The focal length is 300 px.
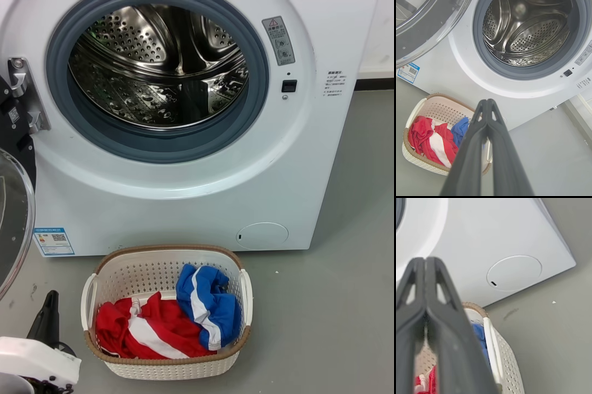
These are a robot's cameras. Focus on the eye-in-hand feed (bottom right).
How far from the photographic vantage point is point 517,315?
2.366 feet

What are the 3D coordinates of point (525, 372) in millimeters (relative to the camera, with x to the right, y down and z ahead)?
(56, 149, 647)

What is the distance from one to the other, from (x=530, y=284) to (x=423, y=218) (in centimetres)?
28.9

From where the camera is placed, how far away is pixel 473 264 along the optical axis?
1.997 feet

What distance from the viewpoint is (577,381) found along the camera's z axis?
1.949ft

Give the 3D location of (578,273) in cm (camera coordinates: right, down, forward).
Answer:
(17.3, -5.2, 69.7)

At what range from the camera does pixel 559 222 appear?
79.5 centimetres

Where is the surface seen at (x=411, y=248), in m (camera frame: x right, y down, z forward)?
(-0.160, -0.093, 0.565)

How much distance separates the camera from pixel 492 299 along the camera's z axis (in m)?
0.710

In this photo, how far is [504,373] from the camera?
50.6 cm

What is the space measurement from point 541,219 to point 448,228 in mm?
166

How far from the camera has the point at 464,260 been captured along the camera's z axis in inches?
23.46

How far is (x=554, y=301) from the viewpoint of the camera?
69.2 centimetres

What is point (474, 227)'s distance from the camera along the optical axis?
0.535 metres
